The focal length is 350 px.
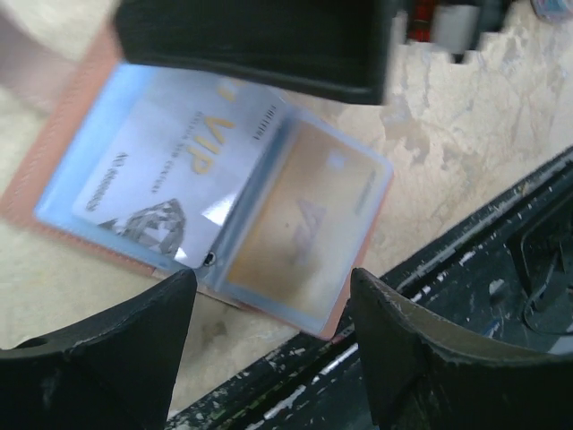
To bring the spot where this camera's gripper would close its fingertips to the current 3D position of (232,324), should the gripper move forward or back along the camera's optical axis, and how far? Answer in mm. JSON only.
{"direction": "forward", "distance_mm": 21}

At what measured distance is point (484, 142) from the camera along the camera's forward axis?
24.9 cm

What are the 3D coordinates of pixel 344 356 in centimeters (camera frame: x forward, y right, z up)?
(19.8, 3.0, -7.9)

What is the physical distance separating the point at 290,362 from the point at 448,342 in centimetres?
13.1

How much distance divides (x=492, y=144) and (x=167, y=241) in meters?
0.236

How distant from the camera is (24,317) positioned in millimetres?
131

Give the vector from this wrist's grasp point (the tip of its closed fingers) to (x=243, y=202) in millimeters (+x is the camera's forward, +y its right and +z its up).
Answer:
(16, -14, 32)

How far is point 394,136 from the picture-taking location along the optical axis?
0.209 metres

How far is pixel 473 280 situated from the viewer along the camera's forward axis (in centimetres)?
24.6

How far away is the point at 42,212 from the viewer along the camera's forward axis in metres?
0.122

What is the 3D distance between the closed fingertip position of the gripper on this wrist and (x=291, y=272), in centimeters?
3.5

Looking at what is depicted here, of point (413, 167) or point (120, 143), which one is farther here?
point (413, 167)

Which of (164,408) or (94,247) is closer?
(164,408)

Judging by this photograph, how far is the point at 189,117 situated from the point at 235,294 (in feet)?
0.268

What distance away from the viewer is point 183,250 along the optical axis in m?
0.145

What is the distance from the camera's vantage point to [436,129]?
0.225 metres

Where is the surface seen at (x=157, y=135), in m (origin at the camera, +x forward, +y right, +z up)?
(0.138, -0.053, 0.033)

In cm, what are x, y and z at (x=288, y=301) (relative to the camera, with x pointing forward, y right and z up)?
(18.2, -0.1, -4.3)

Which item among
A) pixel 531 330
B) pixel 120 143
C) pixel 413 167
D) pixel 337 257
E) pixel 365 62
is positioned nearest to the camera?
pixel 365 62

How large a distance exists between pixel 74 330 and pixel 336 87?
8.2 centimetres

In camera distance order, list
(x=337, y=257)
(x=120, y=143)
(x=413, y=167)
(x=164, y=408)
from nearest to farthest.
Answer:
(x=164, y=408) < (x=120, y=143) < (x=337, y=257) < (x=413, y=167)

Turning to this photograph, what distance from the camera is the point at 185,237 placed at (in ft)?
0.477

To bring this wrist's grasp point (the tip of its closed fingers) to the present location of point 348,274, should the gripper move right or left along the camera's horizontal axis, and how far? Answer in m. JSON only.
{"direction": "right", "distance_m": 0.041}

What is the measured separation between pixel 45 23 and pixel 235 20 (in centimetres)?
9.3

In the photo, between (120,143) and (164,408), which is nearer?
(164,408)

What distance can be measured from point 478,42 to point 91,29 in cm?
13.8

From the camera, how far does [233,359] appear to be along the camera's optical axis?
17.1 cm
